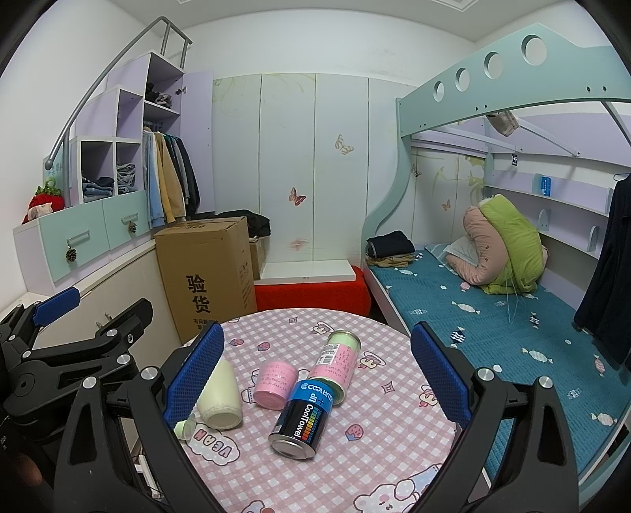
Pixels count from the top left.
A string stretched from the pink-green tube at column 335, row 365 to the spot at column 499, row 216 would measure 147.3cm.
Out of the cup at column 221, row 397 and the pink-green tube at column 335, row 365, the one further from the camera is the pink-green tube.
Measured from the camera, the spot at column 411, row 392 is 35.7cm away.
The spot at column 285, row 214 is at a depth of 176.3cm.
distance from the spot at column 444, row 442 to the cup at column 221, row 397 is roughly 33.8cm
